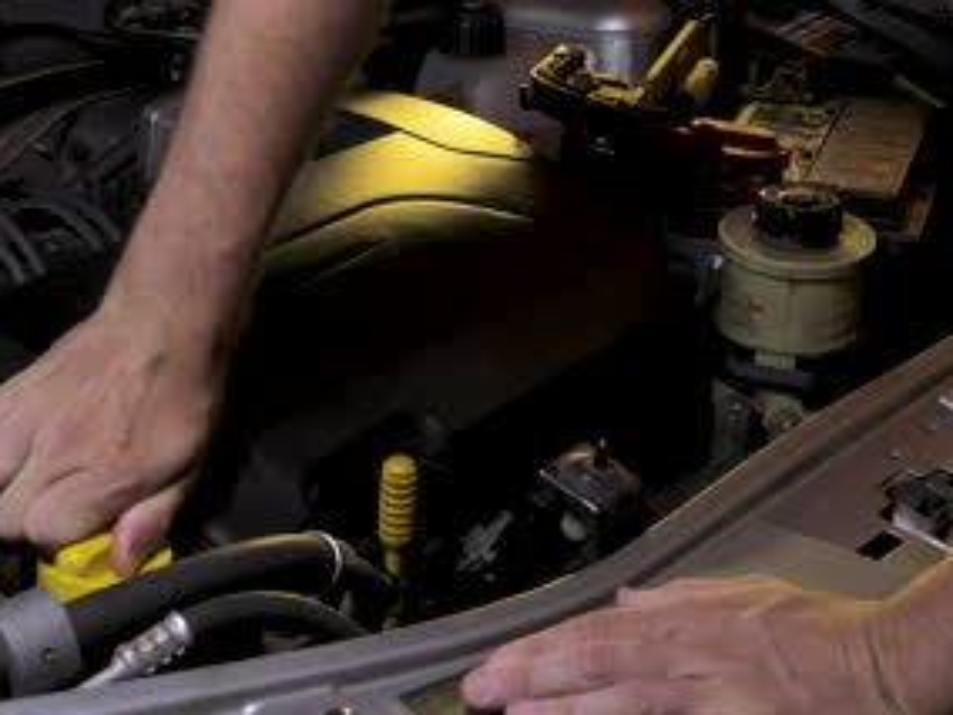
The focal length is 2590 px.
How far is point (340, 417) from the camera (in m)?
1.244
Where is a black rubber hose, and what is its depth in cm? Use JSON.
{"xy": [162, 599], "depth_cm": 112.1}
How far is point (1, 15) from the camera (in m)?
1.574
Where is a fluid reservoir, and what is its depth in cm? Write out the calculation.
Pixel: (793, 273)
Edges: (780, 354), (807, 186)
Size in the image = sqrt((807 - 780)^2 + (354 - 186)^2) = 170 px
Actual size ≈ 9.2 cm
Depth = focal length * actual size / size in the image = 2590 * 9.2 / 170 = 140.2 cm
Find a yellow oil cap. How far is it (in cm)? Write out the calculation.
Pixel: (88, 568)
Edges: (38, 579), (172, 552)
Size in the image = sqrt((172 - 38)^2 + (579 - 552)^2) = 137 px
Actual size ≈ 6.3 cm
Depth = focal length * actual size / size in the image = 2590 * 6.3 / 137 = 119.1 cm
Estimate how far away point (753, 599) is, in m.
1.107
